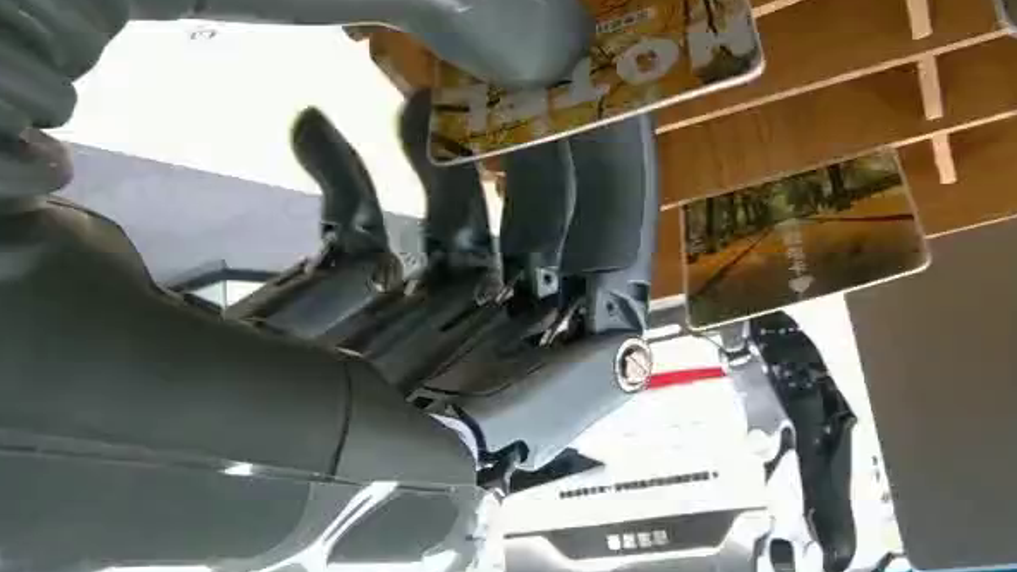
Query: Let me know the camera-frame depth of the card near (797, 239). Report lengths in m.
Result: About 0.174 m
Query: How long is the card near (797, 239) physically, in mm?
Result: About 54 mm
